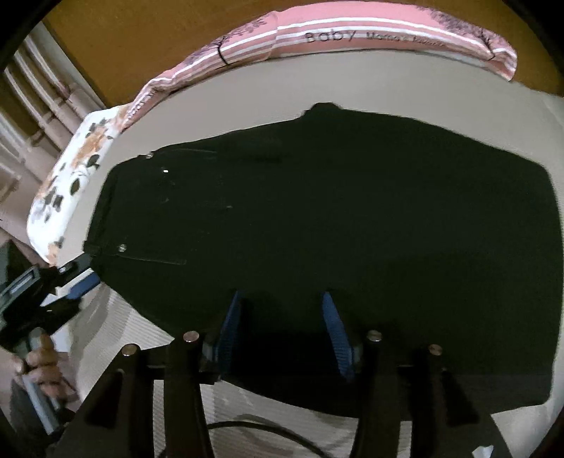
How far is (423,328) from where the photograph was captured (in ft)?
0.317

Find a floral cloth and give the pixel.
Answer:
[71, 183]

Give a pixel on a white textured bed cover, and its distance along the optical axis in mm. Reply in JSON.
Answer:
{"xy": [148, 334], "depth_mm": 160}

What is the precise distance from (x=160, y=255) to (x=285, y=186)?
4.92 inches

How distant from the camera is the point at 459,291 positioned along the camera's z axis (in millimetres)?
95

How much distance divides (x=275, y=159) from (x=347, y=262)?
9.9 centimetres

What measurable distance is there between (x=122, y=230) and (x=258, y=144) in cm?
17.9

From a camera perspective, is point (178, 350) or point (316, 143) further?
point (316, 143)

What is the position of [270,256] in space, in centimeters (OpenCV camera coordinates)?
(-0.6, 1.2, 14.4)

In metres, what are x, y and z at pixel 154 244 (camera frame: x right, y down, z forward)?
(-0.118, 0.006, 0.181)

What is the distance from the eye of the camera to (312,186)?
0.502 feet

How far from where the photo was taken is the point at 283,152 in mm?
167

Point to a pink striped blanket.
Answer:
(352, 31)

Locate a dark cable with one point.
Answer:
(265,427)

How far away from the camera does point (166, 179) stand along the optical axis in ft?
0.655

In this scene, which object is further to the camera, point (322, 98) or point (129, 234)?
point (322, 98)

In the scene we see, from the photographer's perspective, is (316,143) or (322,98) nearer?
(316,143)

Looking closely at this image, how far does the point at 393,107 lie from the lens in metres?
0.188

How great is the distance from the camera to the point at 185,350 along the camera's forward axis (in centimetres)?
6.5

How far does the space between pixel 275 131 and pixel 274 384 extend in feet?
0.640

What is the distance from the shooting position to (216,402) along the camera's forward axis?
4.61 inches
